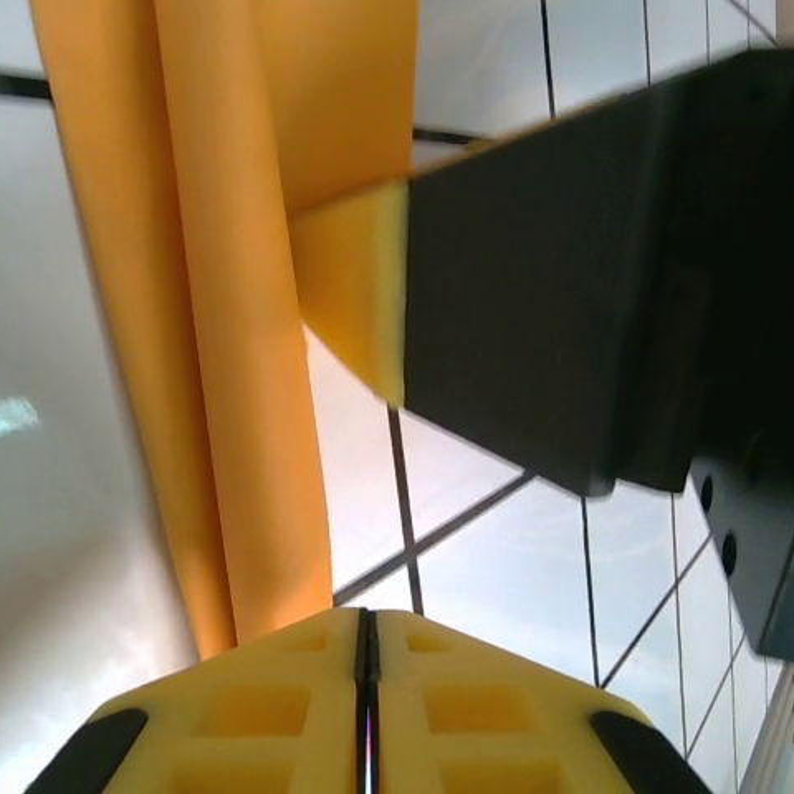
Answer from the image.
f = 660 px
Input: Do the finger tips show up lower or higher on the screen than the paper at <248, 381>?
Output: lower
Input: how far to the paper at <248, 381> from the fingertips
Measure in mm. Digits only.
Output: 43
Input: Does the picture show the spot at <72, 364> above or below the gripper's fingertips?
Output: above
